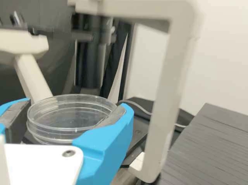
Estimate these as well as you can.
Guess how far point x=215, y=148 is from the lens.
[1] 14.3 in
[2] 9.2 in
[1] 14.3 in
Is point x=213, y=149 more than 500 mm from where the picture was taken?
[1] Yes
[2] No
[2] No
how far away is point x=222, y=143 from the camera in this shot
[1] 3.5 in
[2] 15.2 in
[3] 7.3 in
[2] 15.2 in
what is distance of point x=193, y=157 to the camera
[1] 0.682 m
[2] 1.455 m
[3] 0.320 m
[3] 0.320 m
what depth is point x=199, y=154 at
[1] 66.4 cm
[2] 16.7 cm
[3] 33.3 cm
[3] 33.3 cm
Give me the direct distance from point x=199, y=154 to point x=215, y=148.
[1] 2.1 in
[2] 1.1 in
[1] 2.1 in
